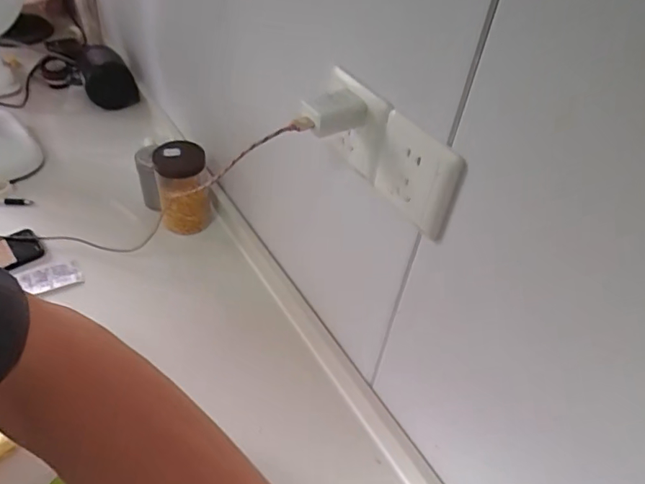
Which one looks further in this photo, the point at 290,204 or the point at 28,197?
the point at 28,197

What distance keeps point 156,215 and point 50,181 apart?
0.795 feet

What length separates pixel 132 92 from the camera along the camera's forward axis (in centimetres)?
113.3

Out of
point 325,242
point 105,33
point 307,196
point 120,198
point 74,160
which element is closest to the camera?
point 307,196

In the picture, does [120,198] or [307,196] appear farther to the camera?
[120,198]

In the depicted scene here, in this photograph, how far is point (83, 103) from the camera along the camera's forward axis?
1.14m

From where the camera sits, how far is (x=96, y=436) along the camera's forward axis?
213 mm

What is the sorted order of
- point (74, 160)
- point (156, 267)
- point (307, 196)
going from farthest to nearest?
1. point (74, 160)
2. point (156, 267)
3. point (307, 196)

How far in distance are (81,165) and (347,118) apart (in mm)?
745

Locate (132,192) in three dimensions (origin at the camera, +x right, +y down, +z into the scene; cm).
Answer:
(-35.5, -9.2, 91.5)

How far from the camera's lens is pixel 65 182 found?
95.4 centimetres

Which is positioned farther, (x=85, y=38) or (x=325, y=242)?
(x=85, y=38)

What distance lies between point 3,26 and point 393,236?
31.65 inches

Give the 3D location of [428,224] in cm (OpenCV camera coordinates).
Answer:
(9.1, -1.4, 43.9)

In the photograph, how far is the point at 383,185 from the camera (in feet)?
1.53

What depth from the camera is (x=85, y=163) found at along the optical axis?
3.266ft

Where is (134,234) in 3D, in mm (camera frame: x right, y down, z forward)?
(-327, -12, 850)

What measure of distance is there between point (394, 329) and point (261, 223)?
0.925 feet

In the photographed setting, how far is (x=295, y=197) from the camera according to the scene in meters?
0.65

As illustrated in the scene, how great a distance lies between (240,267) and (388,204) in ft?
1.29

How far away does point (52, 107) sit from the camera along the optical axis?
3.879 ft

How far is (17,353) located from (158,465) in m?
0.08

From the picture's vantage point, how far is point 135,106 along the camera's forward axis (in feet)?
3.65
